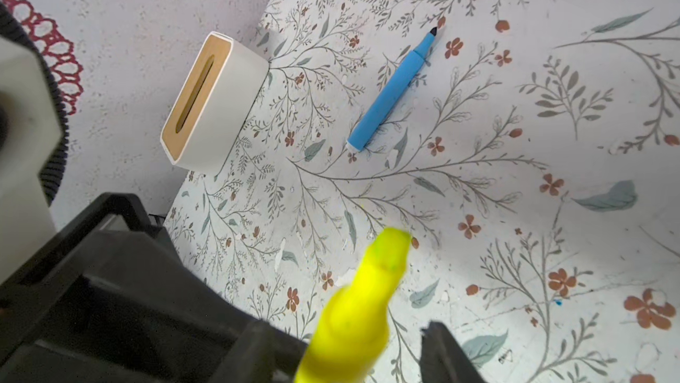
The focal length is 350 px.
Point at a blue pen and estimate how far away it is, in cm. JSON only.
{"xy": [415, 59], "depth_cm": 29.8}
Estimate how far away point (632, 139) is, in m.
0.185
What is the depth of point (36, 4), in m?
0.476
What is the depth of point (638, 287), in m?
0.165
